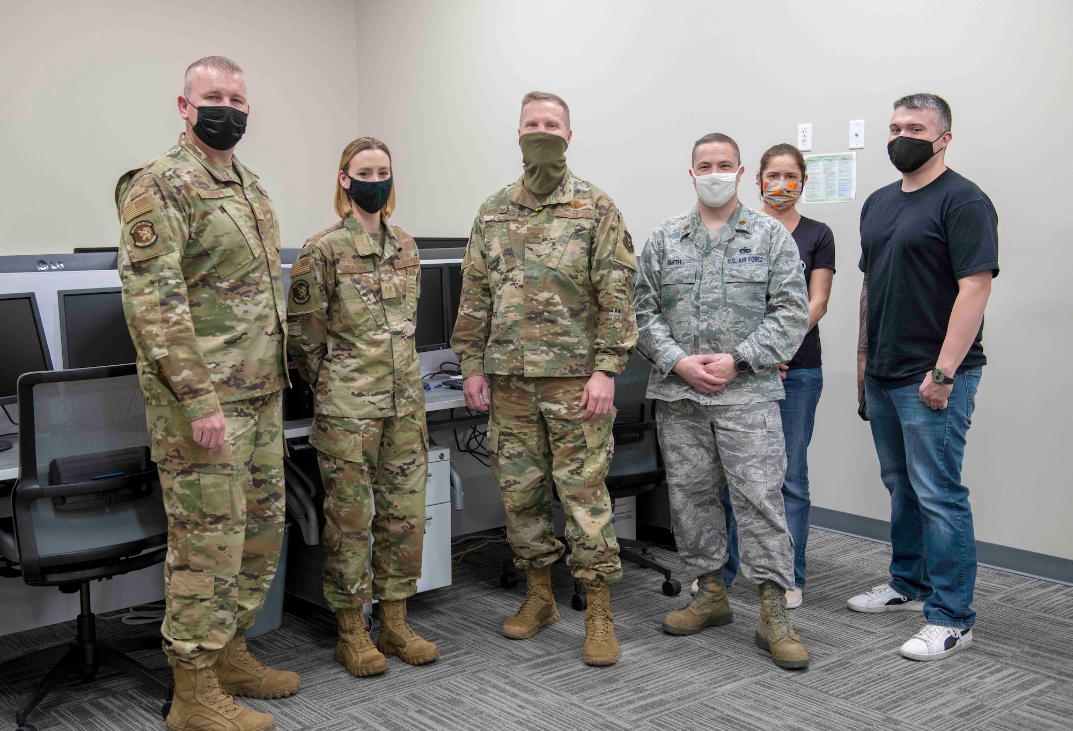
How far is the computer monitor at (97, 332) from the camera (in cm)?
245.1
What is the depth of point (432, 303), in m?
3.22
